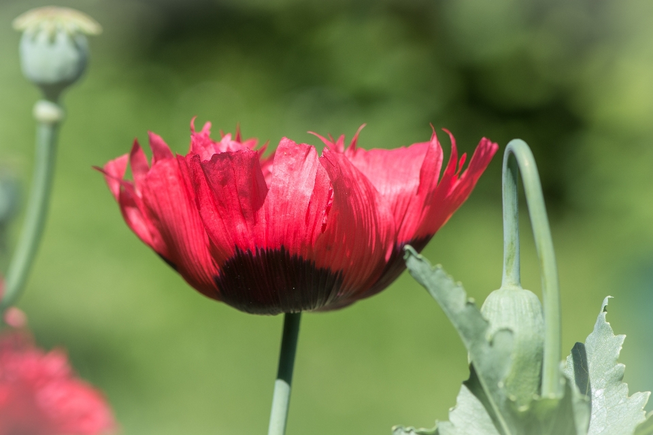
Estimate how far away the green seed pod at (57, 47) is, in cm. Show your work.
Edges: (86, 14), (26, 77)
Actual size ~ 2.3 cm
Size in the image = sqrt((86 - 26)**2 + (77 - 14)**2) = 87 px
Focal length ~ 3990 px
Distance from the camera = focal length * actual size / size in the image = 3990 * 2.3 / 87 = 105.5 cm
